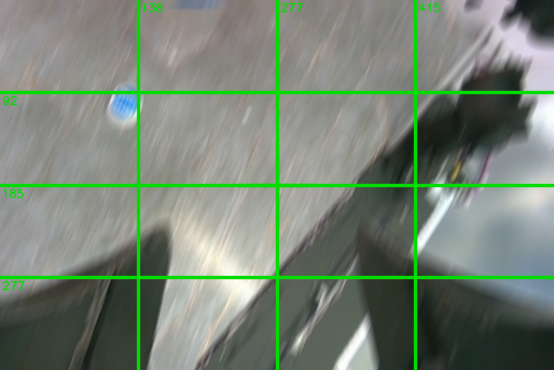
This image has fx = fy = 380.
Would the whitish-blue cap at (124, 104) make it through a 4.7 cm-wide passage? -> yep
